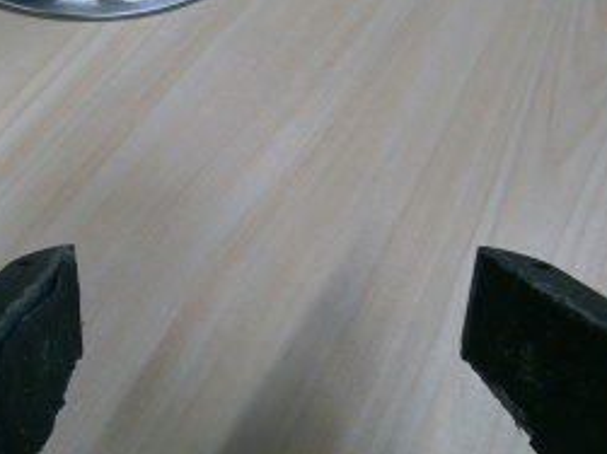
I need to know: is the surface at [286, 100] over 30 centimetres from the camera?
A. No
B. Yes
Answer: A.
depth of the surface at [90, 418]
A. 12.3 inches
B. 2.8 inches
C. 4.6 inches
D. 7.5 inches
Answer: C.
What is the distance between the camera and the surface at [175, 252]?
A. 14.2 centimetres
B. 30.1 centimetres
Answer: A.
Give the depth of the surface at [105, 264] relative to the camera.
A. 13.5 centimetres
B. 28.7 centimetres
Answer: A.
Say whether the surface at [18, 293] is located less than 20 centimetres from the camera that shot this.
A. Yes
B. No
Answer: A.
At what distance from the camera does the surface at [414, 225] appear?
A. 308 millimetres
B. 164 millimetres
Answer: B.
